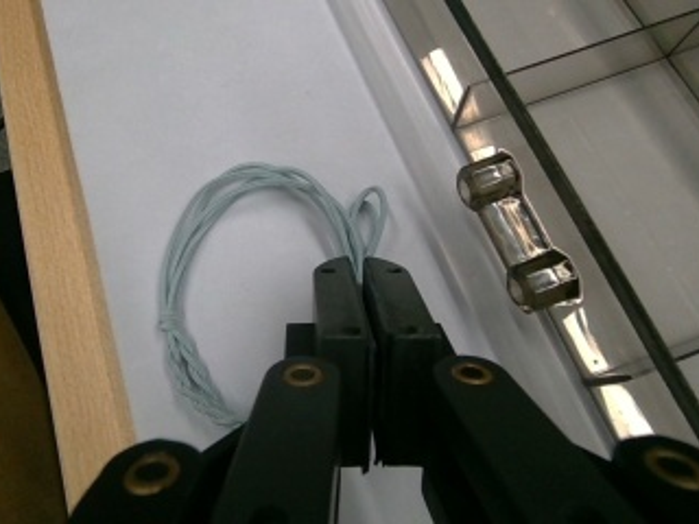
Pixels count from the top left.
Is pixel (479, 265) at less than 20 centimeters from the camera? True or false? true
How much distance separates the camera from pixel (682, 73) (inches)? I'd estimate 5.6 inches.
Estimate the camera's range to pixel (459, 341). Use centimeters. 11.4 centimeters, roughly.
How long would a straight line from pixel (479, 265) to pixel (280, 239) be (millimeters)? roughly 50 millimeters
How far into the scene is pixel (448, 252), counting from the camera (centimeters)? About 12.1 centimeters.
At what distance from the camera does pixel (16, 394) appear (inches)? 6.6 inches.
